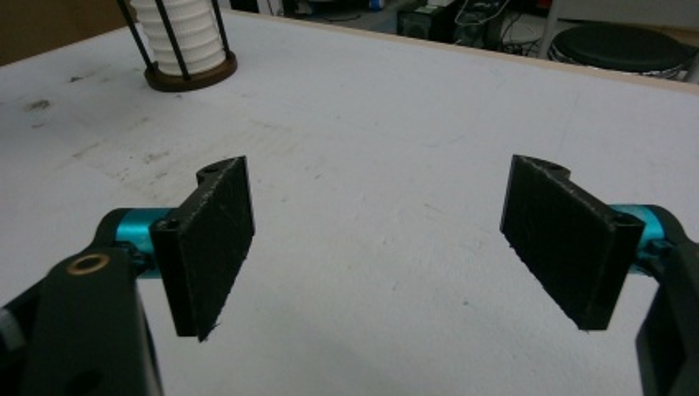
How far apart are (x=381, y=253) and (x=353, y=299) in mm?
35

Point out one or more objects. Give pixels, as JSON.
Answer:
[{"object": "dark ring holder", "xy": [192, 73]}]

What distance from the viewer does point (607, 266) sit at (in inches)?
2.83

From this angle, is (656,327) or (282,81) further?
(282,81)

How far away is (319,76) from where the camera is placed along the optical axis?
1.320 ft

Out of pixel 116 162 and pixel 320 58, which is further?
pixel 320 58

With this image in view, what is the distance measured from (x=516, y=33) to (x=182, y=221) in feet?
7.994

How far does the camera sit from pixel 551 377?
0.157 m

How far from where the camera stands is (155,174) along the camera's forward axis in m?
0.286

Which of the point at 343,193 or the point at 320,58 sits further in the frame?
the point at 320,58

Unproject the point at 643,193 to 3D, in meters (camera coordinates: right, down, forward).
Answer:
(0.197, -0.003, 0.237)

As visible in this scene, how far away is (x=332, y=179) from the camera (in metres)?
0.268

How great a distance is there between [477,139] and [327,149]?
124mm

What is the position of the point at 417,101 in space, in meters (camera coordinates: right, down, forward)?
(0.067, -0.094, 0.346)

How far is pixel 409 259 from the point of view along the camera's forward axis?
0.686ft

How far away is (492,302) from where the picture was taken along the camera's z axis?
0.608ft

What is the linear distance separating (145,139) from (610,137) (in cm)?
39.9

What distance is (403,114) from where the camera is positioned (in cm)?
33.0
